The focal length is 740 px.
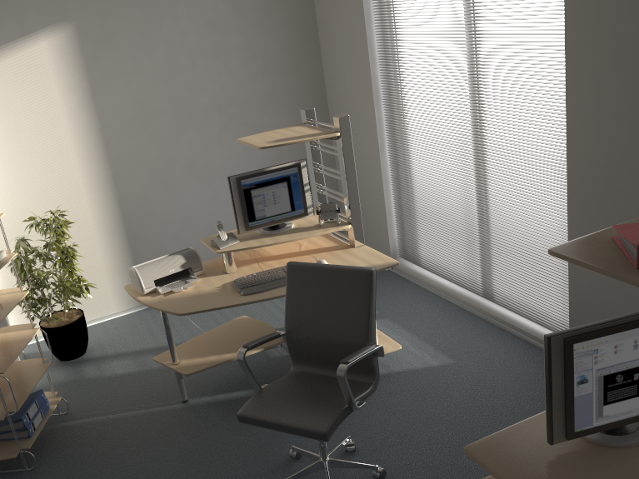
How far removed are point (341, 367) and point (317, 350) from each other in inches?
18.9

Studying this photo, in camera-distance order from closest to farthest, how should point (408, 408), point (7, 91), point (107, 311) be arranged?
point (408, 408), point (7, 91), point (107, 311)

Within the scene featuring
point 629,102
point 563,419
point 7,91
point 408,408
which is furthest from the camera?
point 7,91

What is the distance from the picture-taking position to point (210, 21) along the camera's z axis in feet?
19.1

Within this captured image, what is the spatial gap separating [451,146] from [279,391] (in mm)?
2348

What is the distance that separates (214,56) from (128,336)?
232cm

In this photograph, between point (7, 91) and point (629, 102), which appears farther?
point (7, 91)

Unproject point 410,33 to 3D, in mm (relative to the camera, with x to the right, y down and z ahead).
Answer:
(622, -1415, 5193)

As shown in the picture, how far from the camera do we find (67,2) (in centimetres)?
533

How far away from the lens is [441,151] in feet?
17.1

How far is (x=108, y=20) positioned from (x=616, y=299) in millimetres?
3985

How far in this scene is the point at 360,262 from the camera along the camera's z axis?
446 cm

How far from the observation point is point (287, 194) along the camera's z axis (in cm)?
468

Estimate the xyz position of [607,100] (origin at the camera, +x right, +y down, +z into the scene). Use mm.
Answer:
(1404, -676, 3718)

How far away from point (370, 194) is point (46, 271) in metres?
2.69

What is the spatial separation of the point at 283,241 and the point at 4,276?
2.46 metres

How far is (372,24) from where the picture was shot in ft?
18.3

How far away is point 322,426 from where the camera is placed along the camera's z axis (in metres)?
3.22

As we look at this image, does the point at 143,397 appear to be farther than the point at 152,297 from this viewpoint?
Yes

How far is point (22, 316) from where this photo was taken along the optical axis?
5.71 metres

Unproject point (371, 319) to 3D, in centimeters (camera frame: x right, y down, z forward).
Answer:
(24, 38, 351)

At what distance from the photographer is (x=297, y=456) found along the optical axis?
12.7 feet

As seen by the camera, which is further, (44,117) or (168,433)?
(44,117)
